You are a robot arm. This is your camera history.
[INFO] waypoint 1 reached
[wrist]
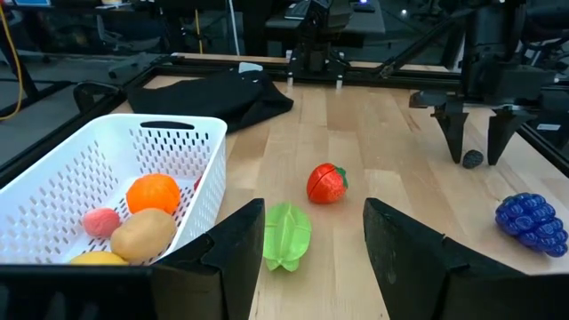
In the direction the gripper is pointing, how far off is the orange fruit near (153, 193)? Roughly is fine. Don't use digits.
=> sixteen centimetres
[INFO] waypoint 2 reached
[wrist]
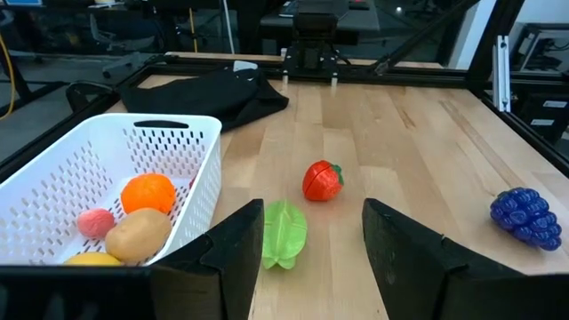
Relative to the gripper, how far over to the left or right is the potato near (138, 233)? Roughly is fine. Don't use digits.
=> fourteen centimetres left
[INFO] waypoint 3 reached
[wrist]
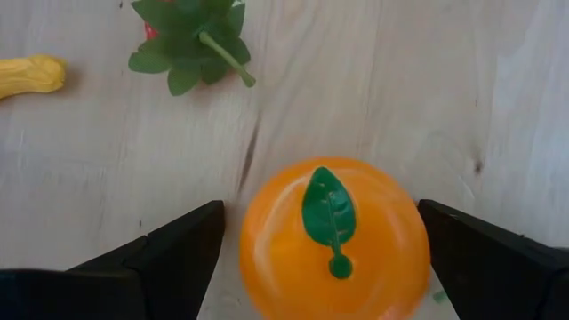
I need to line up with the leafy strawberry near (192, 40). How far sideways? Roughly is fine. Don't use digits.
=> four centimetres left
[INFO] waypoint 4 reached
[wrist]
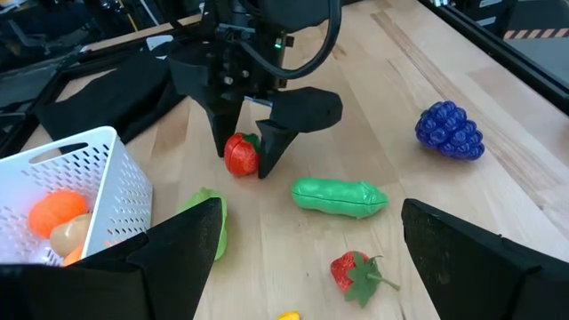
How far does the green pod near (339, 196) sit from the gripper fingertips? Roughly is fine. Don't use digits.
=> fifteen centimetres
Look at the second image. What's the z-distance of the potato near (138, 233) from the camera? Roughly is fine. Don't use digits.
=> twenty-four centimetres
